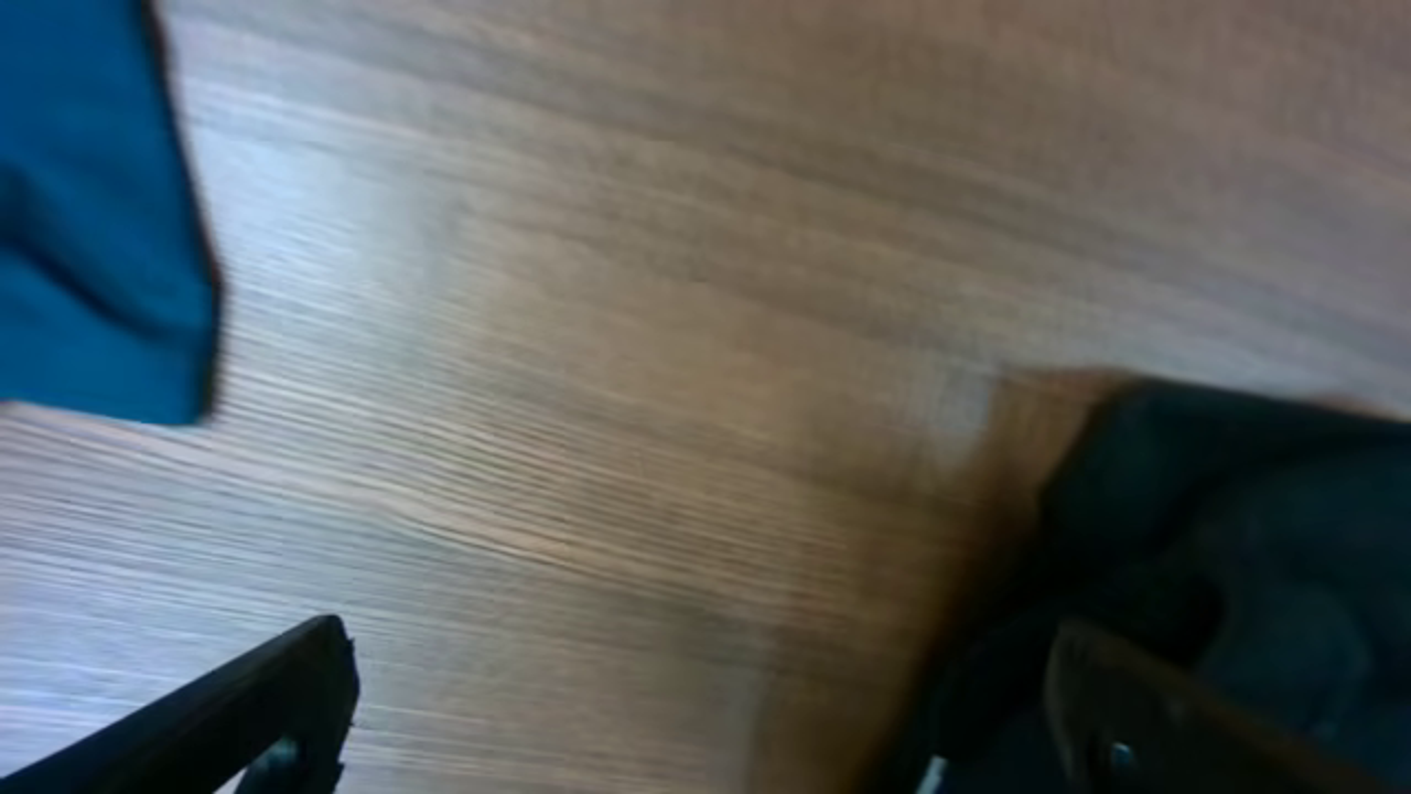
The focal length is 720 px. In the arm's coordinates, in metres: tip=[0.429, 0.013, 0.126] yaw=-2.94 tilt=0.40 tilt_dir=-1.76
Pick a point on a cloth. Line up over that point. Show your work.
Cloth: at (104, 263)
Spot straight below the gripper: (636, 465)
Error right in the picture ≈ -0.143 m
Error up in the picture ≈ 0.060 m
Picture right, in the arm's axes = (cos(yaw), sin(yaw)) = (cos(-2.94), sin(-2.94)) = (-0.980, -0.200)
Picture up, in the arm's axes = (-sin(yaw), cos(yaw)) = (0.200, -0.980)
Move = error right × picture right + error up × picture up = -0.143 × (-0.980, -0.200) + 0.060 × (0.200, -0.980) = (0.152, -0.030) m
Goal = tip + move = (0.429, 0.013) + (0.152, -0.030) = (0.581, -0.017) m
Distance to move = √(0.152² + (-0.030)²) = 0.155 m
Lined up already (within 0.02 m)? 0.155 ≥ 0.02, so no
